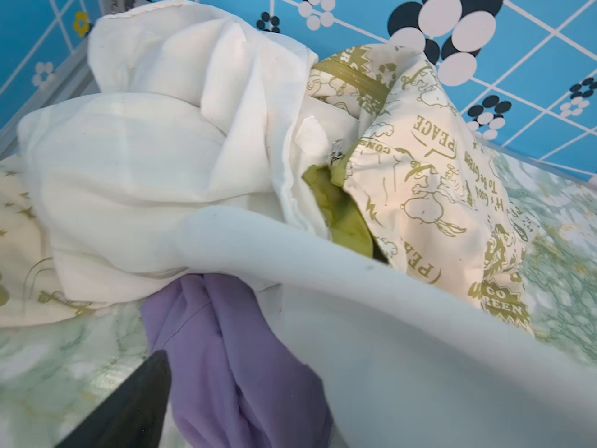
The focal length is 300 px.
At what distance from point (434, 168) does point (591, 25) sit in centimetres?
38.4

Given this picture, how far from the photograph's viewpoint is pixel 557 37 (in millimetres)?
407

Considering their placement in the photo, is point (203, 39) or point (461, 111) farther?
point (461, 111)

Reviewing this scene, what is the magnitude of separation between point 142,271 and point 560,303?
0.518 metres

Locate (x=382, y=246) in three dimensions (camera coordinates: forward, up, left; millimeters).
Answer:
(206, -13, -56)

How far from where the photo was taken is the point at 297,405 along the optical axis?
22.5 cm

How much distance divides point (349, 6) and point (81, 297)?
45.5 centimetres

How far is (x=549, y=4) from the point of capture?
0.375 m

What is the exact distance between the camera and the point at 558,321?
416 millimetres

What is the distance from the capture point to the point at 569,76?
1.477ft

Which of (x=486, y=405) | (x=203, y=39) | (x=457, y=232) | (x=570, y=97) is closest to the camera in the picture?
(x=486, y=405)

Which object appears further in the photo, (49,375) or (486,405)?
(49,375)

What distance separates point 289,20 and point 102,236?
0.388 meters

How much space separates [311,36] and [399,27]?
13.1 cm

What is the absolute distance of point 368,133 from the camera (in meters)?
0.241

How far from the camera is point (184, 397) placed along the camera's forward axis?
23.0 cm

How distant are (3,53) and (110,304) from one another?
0.266 metres

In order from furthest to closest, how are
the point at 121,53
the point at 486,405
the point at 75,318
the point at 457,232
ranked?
the point at 121,53 > the point at 75,318 > the point at 457,232 > the point at 486,405

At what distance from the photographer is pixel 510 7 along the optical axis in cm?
38.4

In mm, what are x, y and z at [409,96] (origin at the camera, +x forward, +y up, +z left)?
(262, 107, -98)

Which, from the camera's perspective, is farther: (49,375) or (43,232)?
(43,232)

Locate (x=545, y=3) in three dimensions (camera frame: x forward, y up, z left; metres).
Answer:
(0.375, 0.269, -0.321)

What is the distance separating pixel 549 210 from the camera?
0.510 metres
